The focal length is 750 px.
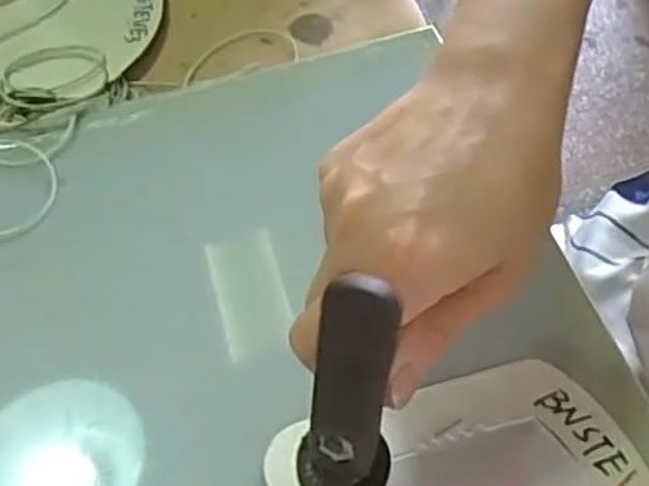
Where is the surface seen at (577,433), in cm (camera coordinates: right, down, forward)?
(9.8, 7.3, 29.2)

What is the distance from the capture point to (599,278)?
41.1 cm

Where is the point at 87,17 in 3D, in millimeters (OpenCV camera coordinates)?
(-146, -141, 467)

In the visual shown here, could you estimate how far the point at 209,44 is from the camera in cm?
45.3

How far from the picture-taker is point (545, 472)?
287 millimetres

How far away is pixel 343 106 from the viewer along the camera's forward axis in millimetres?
393

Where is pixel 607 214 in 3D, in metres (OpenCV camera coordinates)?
(0.173, -0.018, 0.445)

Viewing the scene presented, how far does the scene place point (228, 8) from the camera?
47.1 cm

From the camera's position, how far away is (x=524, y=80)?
0.804ft

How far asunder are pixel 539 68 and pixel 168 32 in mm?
277

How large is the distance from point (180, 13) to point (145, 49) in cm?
3.8

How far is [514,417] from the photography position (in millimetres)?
297

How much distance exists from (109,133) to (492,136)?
227 millimetres

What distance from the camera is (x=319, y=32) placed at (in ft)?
1.503

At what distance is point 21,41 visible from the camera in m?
0.455
